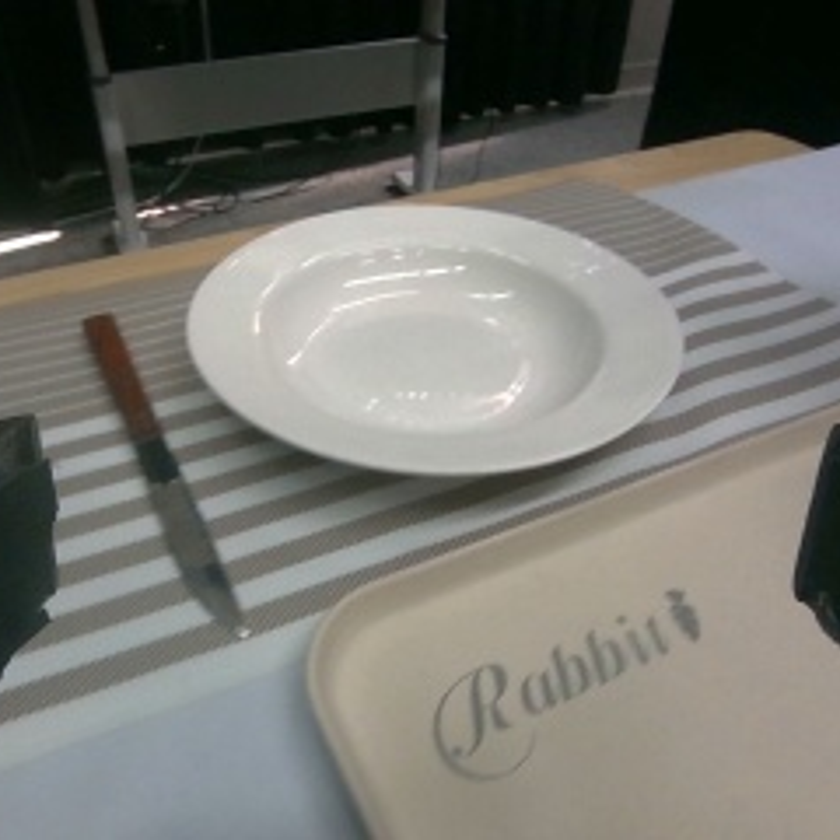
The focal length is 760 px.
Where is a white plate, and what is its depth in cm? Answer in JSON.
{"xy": [432, 341], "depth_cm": 36.6}
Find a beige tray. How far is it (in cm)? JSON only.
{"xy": [726, 740], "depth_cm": 21.7}
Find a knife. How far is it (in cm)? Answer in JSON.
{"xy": [187, 533], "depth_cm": 27.9}
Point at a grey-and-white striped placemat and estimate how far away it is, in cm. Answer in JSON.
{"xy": [320, 523], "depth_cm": 28.5}
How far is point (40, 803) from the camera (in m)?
0.207
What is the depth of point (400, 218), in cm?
41.3
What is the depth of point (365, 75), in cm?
175.5
